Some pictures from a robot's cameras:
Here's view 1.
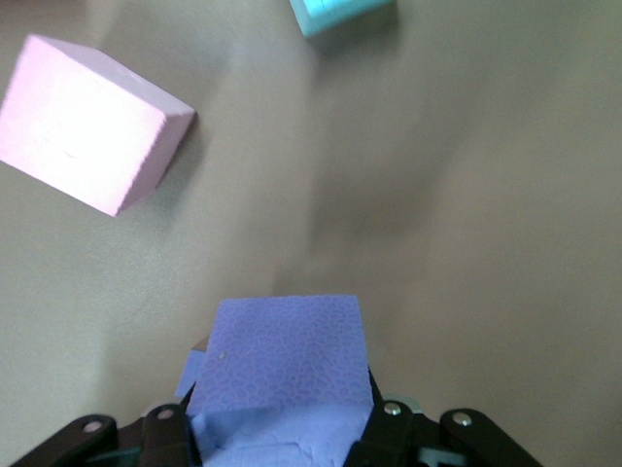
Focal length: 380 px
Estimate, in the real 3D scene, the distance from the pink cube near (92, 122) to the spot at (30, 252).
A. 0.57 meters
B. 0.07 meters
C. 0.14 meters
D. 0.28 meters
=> C. 0.14 meters
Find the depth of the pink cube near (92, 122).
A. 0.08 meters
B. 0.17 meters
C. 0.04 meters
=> B. 0.17 meters
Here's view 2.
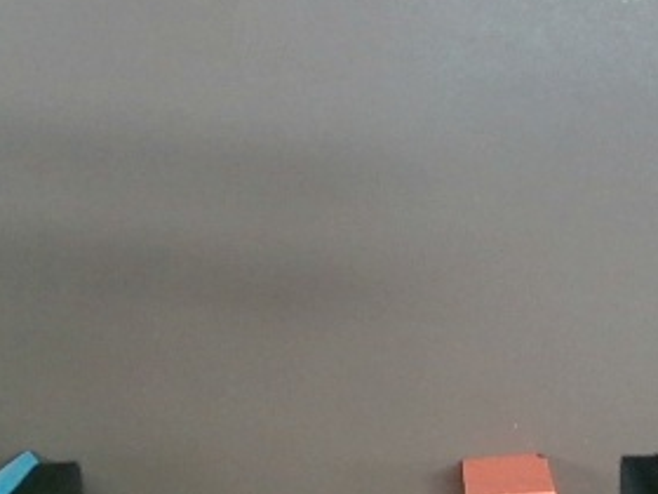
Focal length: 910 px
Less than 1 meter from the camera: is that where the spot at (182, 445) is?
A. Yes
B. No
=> A. Yes
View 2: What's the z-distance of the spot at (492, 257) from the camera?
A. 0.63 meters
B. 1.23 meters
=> A. 0.63 meters
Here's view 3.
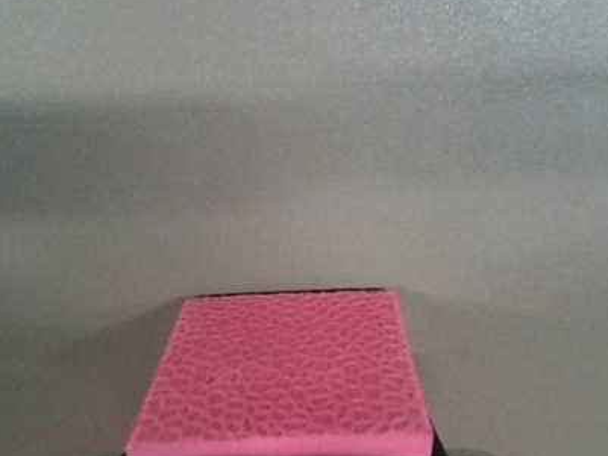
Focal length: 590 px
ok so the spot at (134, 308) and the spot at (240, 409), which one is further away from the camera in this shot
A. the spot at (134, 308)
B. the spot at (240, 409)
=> A. the spot at (134, 308)
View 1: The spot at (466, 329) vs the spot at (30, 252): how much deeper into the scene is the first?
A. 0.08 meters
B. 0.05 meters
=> B. 0.05 meters
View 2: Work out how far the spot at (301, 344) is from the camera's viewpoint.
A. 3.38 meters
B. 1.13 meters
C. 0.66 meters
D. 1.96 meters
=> C. 0.66 meters
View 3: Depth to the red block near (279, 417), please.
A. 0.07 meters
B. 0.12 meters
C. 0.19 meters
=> B. 0.12 meters
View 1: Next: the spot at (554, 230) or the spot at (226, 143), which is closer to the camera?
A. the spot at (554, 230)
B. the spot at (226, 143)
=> B. the spot at (226, 143)
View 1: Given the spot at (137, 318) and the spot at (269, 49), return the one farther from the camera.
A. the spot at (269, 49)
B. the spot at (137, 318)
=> B. the spot at (137, 318)
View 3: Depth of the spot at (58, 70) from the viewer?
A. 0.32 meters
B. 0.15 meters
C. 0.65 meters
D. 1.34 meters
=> B. 0.15 meters
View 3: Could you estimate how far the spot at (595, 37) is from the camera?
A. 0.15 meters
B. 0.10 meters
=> A. 0.15 meters
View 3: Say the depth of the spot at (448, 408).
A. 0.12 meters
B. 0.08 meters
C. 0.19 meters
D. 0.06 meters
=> C. 0.19 meters
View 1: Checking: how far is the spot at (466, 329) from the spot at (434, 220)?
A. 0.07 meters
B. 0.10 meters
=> B. 0.10 meters
